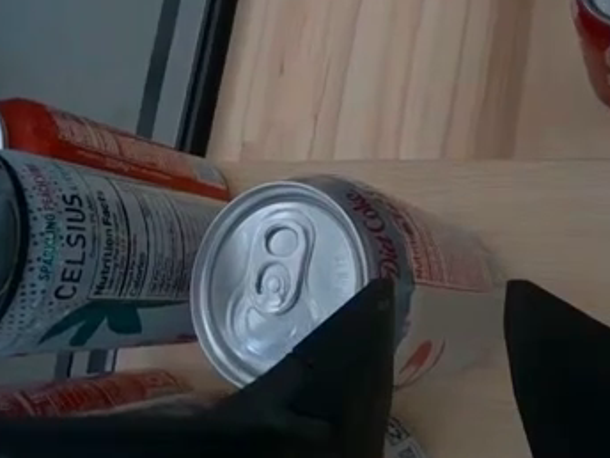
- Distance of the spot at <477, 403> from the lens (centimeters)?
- about 23.6 cm
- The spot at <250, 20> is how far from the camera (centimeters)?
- about 52.0 cm
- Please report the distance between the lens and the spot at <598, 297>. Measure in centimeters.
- about 21.7 cm
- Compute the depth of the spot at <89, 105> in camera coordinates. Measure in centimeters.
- about 198.0 cm
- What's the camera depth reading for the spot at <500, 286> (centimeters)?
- about 23.7 cm
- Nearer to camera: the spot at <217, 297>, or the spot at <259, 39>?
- the spot at <217, 297>
